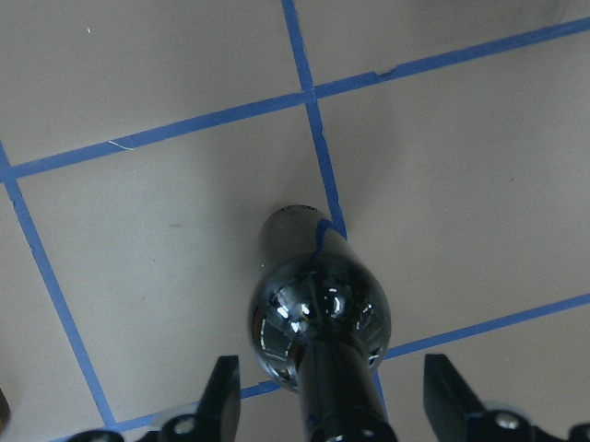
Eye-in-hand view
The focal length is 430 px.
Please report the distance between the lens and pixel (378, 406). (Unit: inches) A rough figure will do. Roughly 6 in from the viewpoint.
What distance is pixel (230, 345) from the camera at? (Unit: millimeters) Pixel (230, 345) sits about 378 mm away.
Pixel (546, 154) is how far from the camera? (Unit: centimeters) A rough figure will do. Close to 36 cm.
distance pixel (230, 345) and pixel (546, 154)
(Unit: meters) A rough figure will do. roughly 0.32 m
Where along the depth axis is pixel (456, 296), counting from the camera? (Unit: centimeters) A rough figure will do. About 38 cm.
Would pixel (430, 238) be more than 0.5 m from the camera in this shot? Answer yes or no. No.
